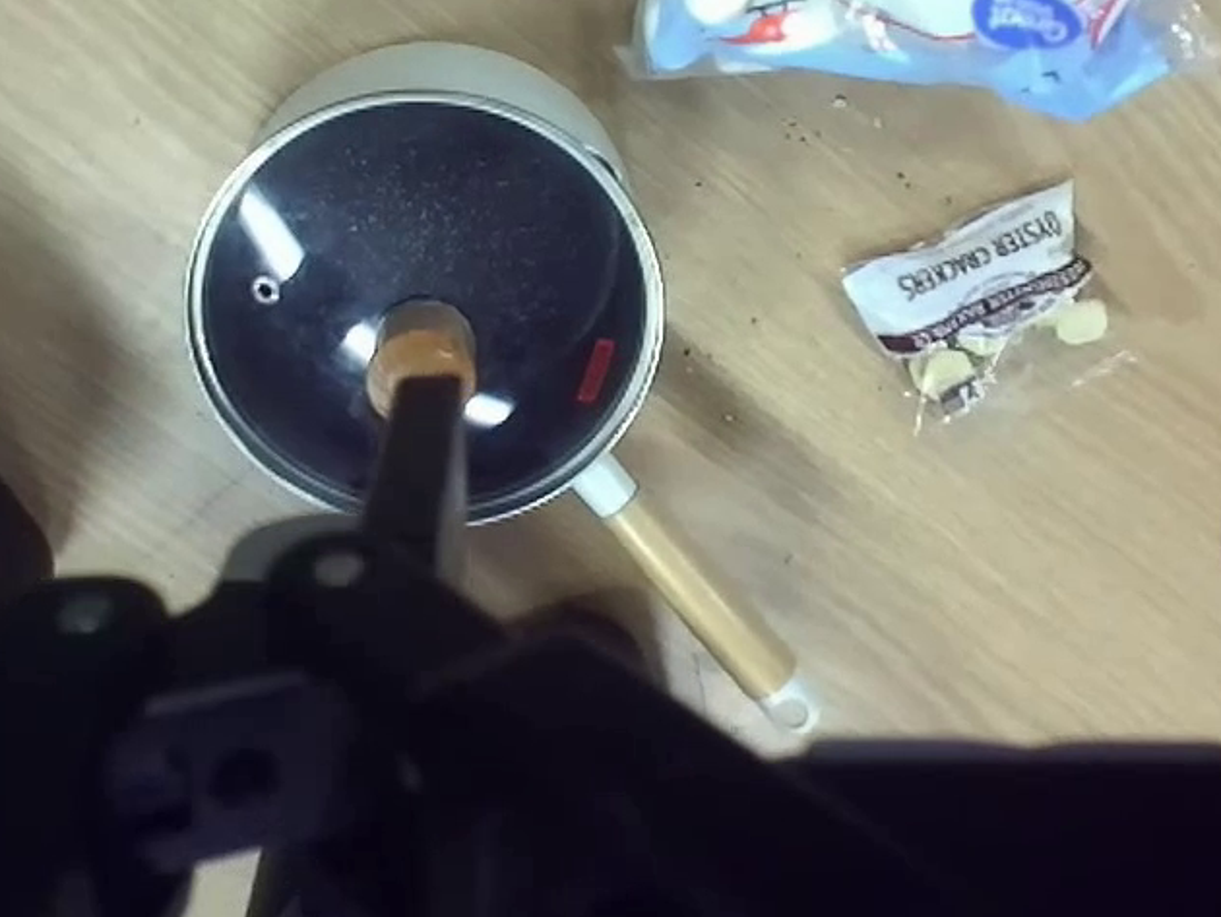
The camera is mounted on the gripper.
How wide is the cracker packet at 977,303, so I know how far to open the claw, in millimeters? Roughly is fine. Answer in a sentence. The width of the cracker packet at 977,303 is 94mm.
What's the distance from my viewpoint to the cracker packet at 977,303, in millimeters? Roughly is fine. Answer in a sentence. Looking through the camera, the cracker packet at 977,303 is about 596mm away.
